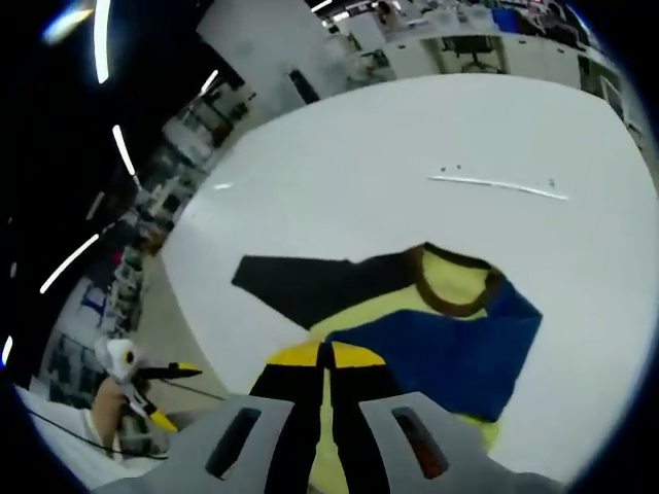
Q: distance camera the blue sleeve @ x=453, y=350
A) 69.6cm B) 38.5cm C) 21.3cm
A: C
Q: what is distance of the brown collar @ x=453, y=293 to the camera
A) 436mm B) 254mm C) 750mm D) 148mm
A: B
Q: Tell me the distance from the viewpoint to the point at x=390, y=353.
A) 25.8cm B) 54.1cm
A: A
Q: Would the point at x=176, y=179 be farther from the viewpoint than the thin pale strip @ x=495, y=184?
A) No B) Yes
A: B
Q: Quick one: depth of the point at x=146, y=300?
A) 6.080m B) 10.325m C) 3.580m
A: C
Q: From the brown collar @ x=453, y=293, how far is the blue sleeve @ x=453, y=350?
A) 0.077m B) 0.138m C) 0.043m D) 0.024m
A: A
